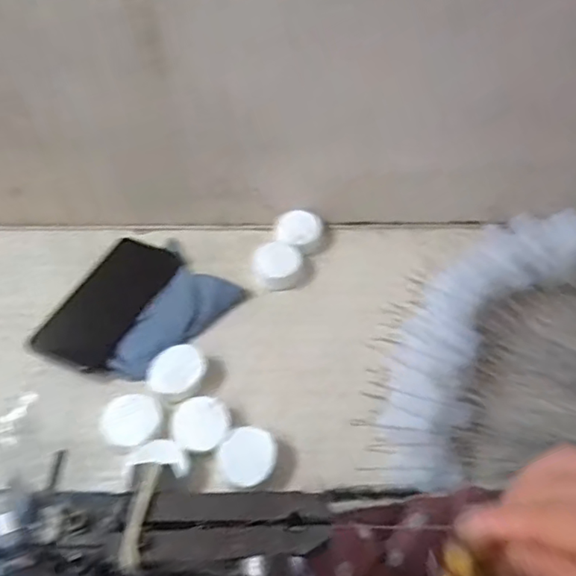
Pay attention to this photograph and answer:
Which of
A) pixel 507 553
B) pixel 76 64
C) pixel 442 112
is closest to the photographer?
pixel 507 553

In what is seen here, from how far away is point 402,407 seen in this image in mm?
462

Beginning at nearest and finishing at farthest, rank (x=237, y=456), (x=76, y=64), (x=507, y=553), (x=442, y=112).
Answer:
1. (x=507, y=553)
2. (x=237, y=456)
3. (x=76, y=64)
4. (x=442, y=112)

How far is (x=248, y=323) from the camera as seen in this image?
0.567 meters

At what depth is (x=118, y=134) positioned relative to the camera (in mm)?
553

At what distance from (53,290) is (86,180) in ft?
0.397

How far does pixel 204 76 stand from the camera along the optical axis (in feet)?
1.697

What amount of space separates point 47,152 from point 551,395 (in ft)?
1.754

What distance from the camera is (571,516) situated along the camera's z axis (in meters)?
0.244

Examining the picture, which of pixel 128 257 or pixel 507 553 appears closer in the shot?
pixel 507 553

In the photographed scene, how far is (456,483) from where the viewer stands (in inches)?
17.54

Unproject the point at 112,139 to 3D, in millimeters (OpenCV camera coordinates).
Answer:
(-172, -145, 558)

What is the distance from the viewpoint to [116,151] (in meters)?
0.566

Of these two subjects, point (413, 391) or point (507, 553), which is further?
point (413, 391)

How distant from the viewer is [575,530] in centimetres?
24.2

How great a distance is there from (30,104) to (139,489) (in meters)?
0.404

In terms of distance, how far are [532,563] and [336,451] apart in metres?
0.238

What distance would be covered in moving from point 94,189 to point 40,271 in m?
0.106

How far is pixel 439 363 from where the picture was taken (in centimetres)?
48.3

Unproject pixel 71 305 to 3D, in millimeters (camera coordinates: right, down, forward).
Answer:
(-213, 17, 559)

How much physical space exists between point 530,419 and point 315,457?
185 millimetres

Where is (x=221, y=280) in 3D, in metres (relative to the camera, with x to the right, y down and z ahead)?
(-0.068, -0.008, 0.579)

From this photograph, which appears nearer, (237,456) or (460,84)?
(237,456)
